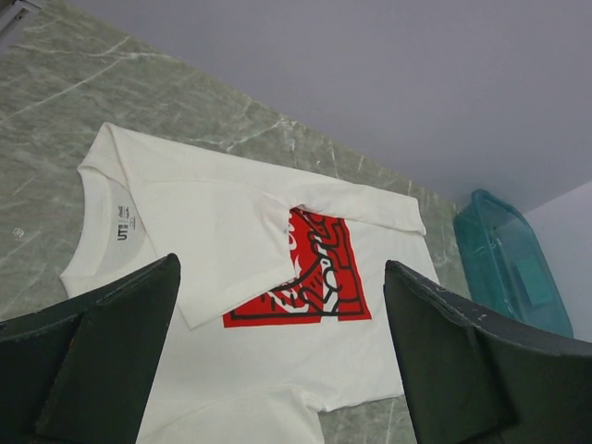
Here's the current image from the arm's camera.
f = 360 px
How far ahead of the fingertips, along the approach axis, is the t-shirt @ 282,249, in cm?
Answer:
24.2 cm
